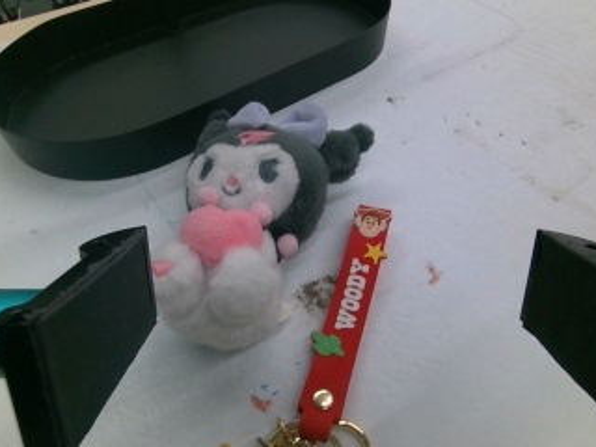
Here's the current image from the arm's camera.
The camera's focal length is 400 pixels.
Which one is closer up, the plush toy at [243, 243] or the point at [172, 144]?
the plush toy at [243, 243]
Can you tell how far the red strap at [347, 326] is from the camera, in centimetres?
approx. 17.0cm
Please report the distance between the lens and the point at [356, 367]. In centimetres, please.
approx. 16.4cm
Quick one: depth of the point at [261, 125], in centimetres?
approx. 19.4cm
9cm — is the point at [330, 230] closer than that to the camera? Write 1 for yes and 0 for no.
0
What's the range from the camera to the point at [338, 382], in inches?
approx. 6.1in
